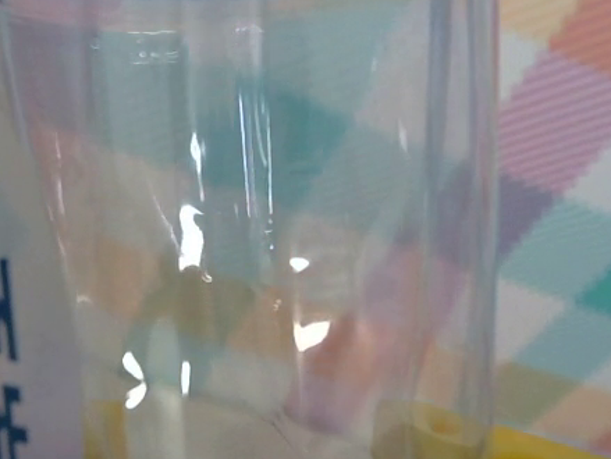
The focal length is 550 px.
**How far away from the viewer does the point at column 606, row 234 sit?**
46.0 centimetres

**For this image, determine the depth of the point at column 578, row 54.**
36.4 centimetres

**How far is it from the point at column 578, row 54 over to the point at column 606, row 82?**
3.1 centimetres

**What's the distance from my viewpoint to the point at column 569, row 103?**
38.6 centimetres

**Is the distance from the camera to the point at column 606, row 82 smaller than the distance from the camera to the point at column 512, row 335?**
yes

**Say how far the point at column 569, row 103 is from the point at column 511, row 116.**
3.8 centimetres

**Depth check: which is nearer the camera, the point at column 536, row 328 or the point at column 511, row 116?**
the point at column 511, row 116

